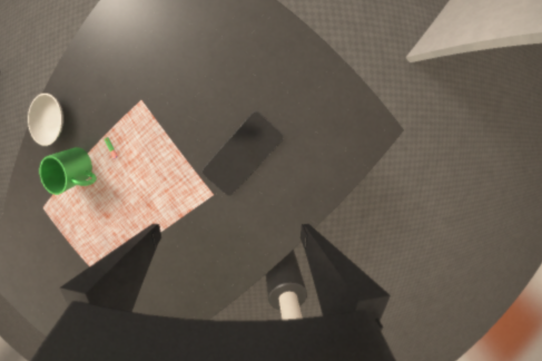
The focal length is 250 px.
Tell me whether the mug is left or right of the end effector. Use a full sentence.
=> To grasp the mug, the jaws have to slide left.
How far is the spot at pixel 299,65 from the tool's pointing line, up or down, in the wrist camera image? Use a full sentence.
=> According to the wrist camera, the spot at pixel 299,65 sits relative to the claw's center line at 6.0 inches up.
Could you work out how far sideways the hand needs to shift to line up with the spot at pixel 306,101? Use a full sentence.
=> The lateral shift required before the jaws line up with the spot at pixel 306,101 is 4.8 inches right.
How far do I need to slide sideways to line up with the phone? Use a full sentence.
=> To be in line with the phone, the fingertips should slide 0.3 inches right.
How far are the fingers' ends from the battery? Use a full sentence.
=> From the end effector fingertips to the battery it is 15.1 inches.
Which direction, left or right, aligns the end effector with the spot at pixel 299,65? Use a full sentence.
=> To reach the spot at pixel 299,65, the hand has to go right.
The spot at pixel 351,157: left or right of the hand? Use a full sentence.
=> Measured against the claw, the spot at pixel 351,157 lies right.
